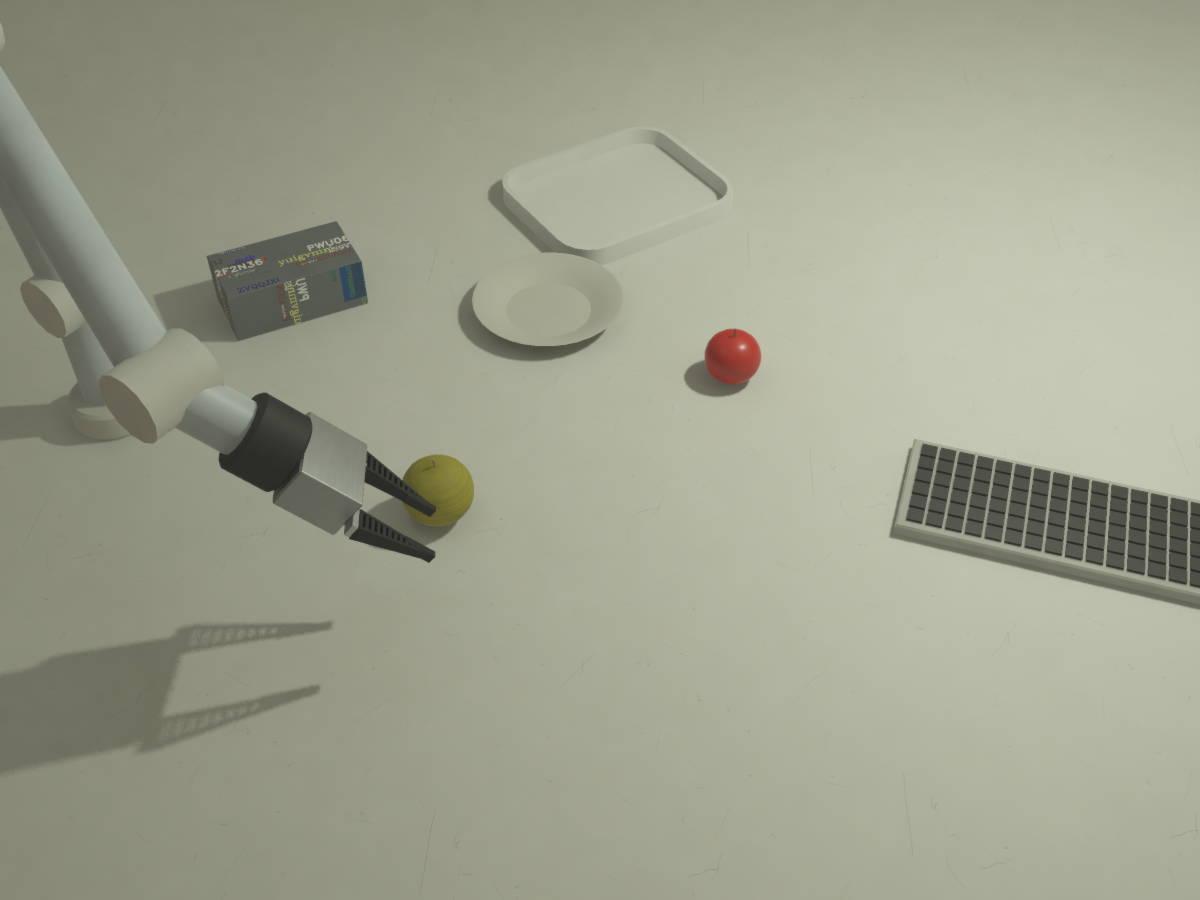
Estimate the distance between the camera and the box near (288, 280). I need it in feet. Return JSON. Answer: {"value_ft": 4.9}
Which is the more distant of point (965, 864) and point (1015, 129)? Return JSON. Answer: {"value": "point (1015, 129)"}
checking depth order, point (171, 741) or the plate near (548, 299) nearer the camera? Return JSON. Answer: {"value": "point (171, 741)"}
